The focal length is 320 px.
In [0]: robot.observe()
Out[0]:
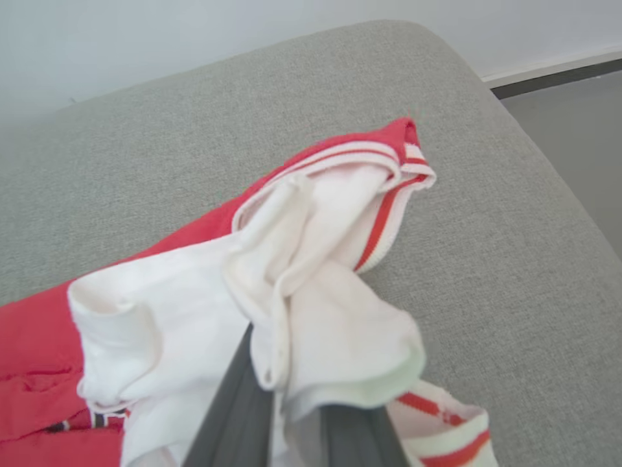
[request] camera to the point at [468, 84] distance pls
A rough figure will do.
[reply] Around 11 inches.
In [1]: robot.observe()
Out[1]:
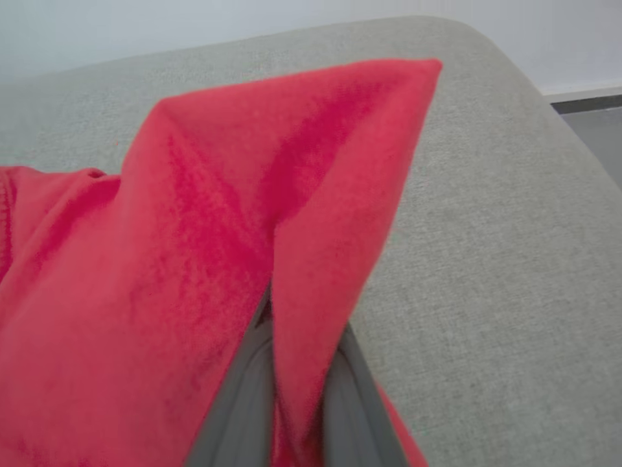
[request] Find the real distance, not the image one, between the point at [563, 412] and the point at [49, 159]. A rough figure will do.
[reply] Around 13 inches.
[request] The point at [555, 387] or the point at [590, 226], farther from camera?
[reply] The point at [590, 226].
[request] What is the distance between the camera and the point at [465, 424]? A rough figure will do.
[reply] Around 5 inches.
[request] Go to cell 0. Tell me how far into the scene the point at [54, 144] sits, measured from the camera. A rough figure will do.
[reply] Around 11 inches.
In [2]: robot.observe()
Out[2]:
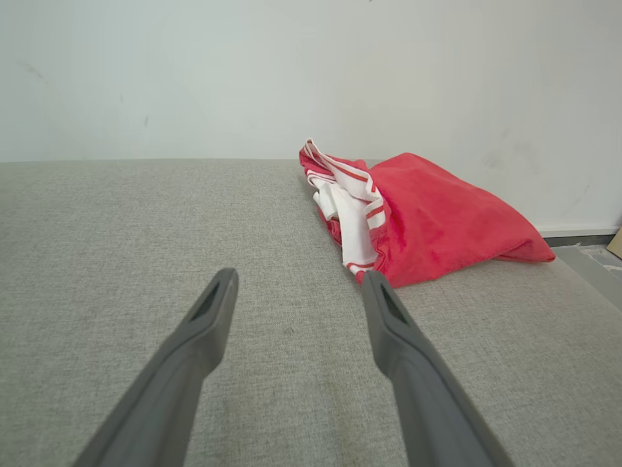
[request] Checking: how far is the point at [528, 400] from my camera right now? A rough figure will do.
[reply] Around 7 inches.
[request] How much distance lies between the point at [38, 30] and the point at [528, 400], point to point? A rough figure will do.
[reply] Around 28 inches.
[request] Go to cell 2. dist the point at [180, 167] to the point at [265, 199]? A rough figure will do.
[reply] Around 5 inches.
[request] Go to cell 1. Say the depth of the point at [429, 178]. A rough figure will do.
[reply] Around 8 inches.
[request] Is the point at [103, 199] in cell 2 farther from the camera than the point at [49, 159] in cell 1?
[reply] Yes.
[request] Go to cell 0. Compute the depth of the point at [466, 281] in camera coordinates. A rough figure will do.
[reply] Around 8 inches.
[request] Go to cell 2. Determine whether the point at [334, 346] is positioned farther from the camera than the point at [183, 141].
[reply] No.
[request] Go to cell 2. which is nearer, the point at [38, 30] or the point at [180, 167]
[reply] The point at [180, 167].
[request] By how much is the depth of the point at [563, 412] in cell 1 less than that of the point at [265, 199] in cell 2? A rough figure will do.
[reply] 6 inches.
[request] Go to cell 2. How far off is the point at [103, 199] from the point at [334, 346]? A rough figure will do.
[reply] Around 10 inches.
